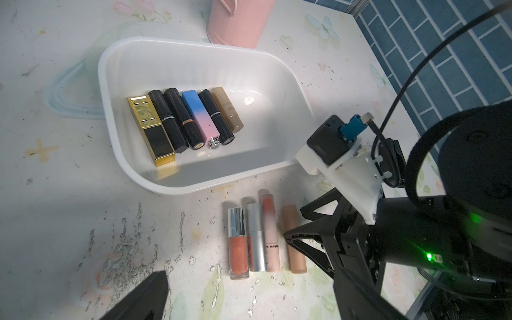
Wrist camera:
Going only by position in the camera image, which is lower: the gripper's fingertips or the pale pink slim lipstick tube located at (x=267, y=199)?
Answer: The gripper's fingertips
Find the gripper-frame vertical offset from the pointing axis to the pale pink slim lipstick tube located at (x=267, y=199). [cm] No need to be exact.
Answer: Down: 6cm
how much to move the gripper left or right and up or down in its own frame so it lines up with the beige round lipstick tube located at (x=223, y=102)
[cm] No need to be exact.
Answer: Left: 4cm, up: 5cm
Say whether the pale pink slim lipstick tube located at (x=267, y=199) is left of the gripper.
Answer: No
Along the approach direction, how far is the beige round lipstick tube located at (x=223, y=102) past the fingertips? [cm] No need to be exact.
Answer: Approximately 22cm
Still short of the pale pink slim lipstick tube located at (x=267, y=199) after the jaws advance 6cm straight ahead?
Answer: Yes
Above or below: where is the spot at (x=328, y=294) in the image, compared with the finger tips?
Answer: Below
